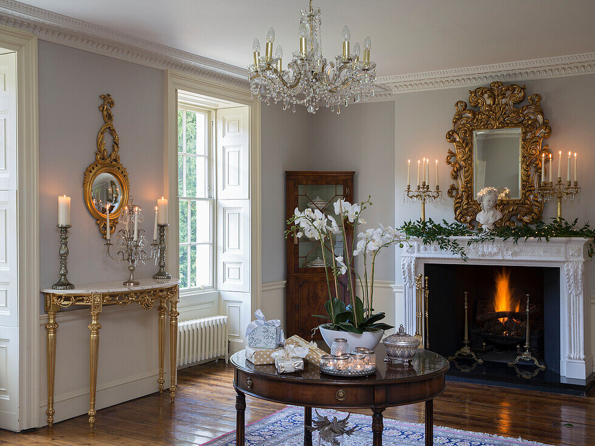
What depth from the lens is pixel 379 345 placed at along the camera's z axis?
12.5 feet

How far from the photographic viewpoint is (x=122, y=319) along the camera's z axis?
514 centimetres

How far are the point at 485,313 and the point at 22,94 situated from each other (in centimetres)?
481

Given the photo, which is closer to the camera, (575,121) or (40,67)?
(40,67)

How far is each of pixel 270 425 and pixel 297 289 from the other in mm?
2626

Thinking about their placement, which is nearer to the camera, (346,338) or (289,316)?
(346,338)

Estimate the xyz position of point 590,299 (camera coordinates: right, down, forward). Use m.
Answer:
(2.77, 0.72, 5.87)

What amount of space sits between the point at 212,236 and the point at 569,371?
380cm

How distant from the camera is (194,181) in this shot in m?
6.61

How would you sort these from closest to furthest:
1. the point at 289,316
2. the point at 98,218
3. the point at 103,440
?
the point at 103,440, the point at 98,218, the point at 289,316

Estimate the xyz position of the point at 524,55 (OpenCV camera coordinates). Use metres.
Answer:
(2.10, -1.56, 5.73)

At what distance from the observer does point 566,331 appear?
18.7ft

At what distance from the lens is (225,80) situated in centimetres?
625

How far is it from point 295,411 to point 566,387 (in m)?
2.47

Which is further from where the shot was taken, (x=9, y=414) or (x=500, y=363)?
(x=500, y=363)

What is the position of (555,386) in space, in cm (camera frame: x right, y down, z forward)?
(231, 146, 555)

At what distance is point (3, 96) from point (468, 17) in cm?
346

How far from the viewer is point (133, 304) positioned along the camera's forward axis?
5.23m

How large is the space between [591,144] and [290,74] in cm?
361

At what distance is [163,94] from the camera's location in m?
5.58

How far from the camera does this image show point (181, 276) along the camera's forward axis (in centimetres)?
641

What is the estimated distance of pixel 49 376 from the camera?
4423 millimetres

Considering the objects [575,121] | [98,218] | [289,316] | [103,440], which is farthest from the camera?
[289,316]
